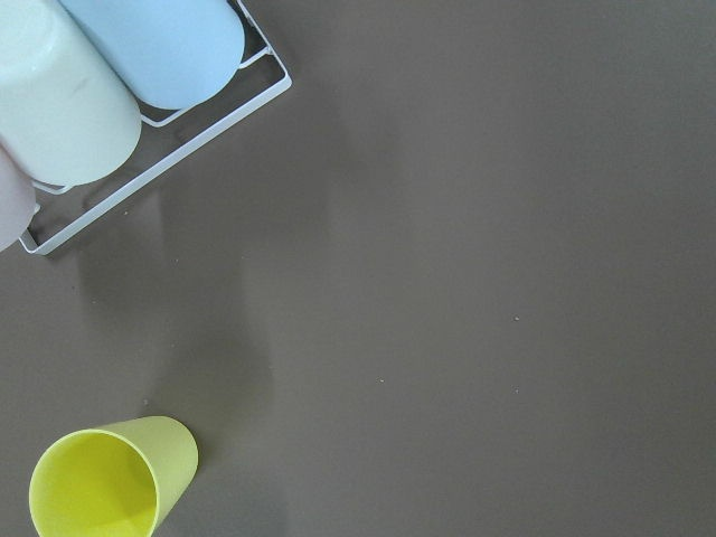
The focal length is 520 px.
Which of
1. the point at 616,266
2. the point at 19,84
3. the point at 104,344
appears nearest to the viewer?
the point at 19,84

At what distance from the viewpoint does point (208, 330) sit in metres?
0.366

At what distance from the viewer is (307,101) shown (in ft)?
1.211

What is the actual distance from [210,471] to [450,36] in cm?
34.6

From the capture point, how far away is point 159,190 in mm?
374

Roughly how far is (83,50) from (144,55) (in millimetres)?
28

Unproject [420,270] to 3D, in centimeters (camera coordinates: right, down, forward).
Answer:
(4.2, -0.1, 35.7)

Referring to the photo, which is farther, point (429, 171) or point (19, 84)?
point (429, 171)

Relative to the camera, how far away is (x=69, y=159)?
27.2 centimetres

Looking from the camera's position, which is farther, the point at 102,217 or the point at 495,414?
the point at 102,217

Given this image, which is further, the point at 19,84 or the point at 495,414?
the point at 495,414

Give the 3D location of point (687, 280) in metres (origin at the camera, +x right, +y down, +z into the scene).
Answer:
(0.218, 0.006, 0.344)

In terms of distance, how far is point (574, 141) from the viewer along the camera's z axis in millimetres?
354

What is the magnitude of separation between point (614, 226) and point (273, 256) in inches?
9.17

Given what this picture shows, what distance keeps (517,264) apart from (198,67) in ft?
0.758

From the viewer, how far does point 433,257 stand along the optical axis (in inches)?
14.04

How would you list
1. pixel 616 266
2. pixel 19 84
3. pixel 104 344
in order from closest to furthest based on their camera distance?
pixel 19 84 < pixel 616 266 < pixel 104 344

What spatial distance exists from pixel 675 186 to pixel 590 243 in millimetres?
68

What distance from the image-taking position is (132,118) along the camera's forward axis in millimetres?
291

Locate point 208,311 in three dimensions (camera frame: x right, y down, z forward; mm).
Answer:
(-105, 28, 366)

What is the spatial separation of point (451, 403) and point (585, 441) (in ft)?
0.297

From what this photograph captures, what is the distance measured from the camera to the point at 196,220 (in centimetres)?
37.1

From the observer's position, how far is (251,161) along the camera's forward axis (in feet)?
1.213
